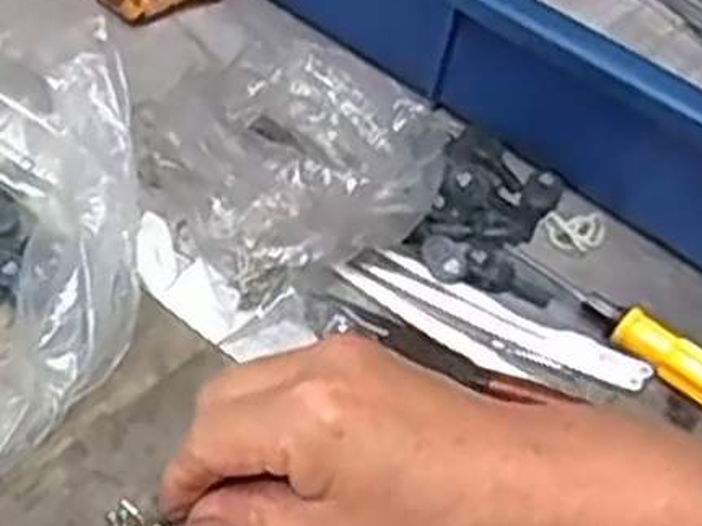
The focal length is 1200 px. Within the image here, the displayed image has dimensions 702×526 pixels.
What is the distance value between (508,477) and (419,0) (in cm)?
22.5

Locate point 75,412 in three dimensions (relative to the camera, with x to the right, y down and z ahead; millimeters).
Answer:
(-92, 50, 392)

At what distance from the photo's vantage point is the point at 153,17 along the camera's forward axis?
536mm

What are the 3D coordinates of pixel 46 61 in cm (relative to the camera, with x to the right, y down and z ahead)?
(-10.8, -7.2, 41.5)

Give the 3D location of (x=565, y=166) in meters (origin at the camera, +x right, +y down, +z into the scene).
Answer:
(0.084, -0.039, 0.503)

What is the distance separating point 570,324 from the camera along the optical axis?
460mm

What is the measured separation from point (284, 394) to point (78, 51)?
16.3 cm

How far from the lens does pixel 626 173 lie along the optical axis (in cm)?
48.2

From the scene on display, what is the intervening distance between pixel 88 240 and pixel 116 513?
91 mm

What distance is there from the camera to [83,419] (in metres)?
0.39

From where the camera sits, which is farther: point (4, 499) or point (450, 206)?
point (450, 206)

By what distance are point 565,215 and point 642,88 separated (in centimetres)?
7.7

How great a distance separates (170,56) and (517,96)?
14.9cm

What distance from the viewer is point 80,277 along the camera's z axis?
0.39 meters

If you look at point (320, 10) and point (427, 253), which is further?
point (320, 10)

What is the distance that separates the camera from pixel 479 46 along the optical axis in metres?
0.48

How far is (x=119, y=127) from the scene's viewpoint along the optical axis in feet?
1.33

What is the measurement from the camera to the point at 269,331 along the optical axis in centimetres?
43.3

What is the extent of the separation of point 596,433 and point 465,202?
0.16 metres

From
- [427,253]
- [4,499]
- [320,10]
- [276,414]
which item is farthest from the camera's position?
[320,10]

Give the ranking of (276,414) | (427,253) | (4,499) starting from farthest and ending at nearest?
(427,253), (4,499), (276,414)

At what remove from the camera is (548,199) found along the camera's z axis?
49.7 centimetres

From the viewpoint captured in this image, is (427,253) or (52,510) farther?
(427,253)
